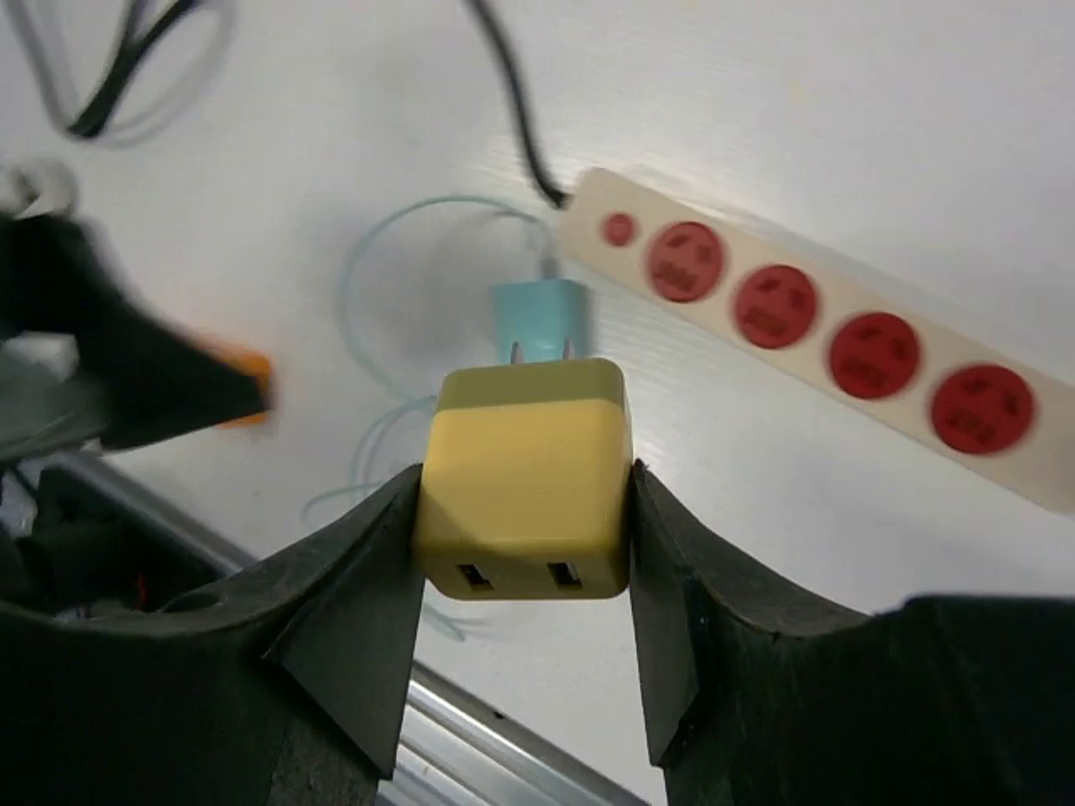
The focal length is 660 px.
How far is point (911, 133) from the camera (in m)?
0.284
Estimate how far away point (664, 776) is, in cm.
9.1
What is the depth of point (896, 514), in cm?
30.0
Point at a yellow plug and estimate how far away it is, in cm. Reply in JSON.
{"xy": [528, 457], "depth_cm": 12.6}
